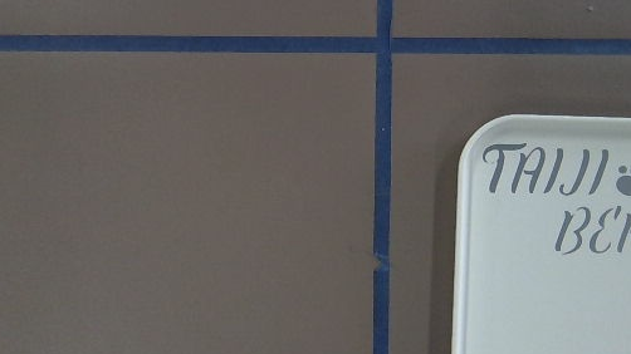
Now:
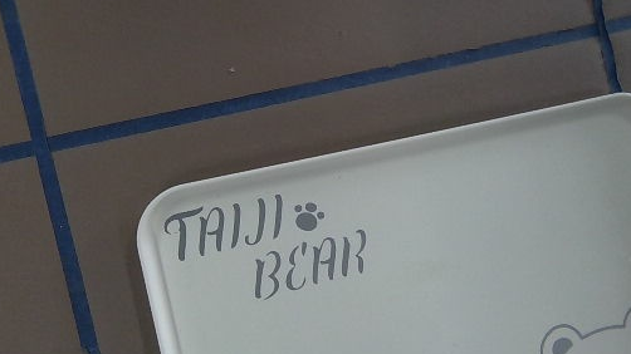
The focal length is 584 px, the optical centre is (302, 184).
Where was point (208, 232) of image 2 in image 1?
[524, 171]
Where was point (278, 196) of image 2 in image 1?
[605, 151]
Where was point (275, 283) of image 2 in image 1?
[579, 240]
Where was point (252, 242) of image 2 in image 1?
[566, 192]
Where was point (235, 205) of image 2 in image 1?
[559, 150]
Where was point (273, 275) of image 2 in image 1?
[578, 232]
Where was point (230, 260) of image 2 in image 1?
[539, 205]
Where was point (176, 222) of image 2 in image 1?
[496, 153]
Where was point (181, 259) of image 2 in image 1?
[491, 191]
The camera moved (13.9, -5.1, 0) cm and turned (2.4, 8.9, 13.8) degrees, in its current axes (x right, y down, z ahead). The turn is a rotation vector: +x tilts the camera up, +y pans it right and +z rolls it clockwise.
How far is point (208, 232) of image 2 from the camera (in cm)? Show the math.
Match in image 1: (524, 171)
Lens distortion: small
Without the rotation = (524, 171) rotated by (-2.4, -8.9, -13.8) degrees = (420, 156)
Parallax in x = 420 - 208 = 212 px
Pixels from centre = 420 - 302 = 118 px
Depth = (focal length · move right - pixels from centre · move ahead) / parallax = (584 · 13.9 - 118 · 0) / 212 = (8117.6 - 0) / 212 = 8117.6 / 212 = 38.3 cm
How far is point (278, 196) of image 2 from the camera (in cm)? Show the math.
Match in image 1: (605, 151)
Lens distortion: small
Without the rotation = (605, 151) rotated by (-2.4, -8.9, -13.8) degrees = (485, 120)
Parallax in x = 485 - 278 = 207 px
Pixels from centre = 485 - 302 = 183 px
Depth = (focal length · move right - pixels from centre · move ahead) / parallax = (584 · 13.9 - 183 · 0) / 207 = (8117.6 - 0) / 207 = 8117.6 / 207 = 39.2 cm
